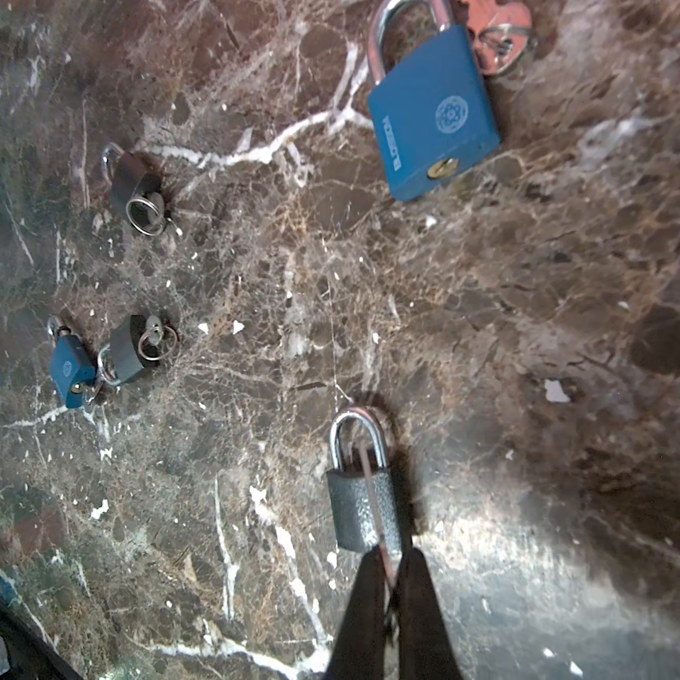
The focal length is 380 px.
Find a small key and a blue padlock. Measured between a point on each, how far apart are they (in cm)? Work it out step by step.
Small key: pixel (500, 24), depth ≈ 11.6 cm
Blue padlock: pixel (432, 111), depth ≈ 11.7 cm
Gap across the image ≈ 3.2 cm
Depth gap = 11.7 - 11.6 = 0.1 cm
Distance = √(gap across the image² + depth gap²) = √(3.2² + 0.1²) = 3.2 cm
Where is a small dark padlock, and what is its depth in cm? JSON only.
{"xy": [352, 513], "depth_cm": 14.3}
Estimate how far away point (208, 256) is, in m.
0.201
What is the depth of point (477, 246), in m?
0.126
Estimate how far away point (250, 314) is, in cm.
18.6
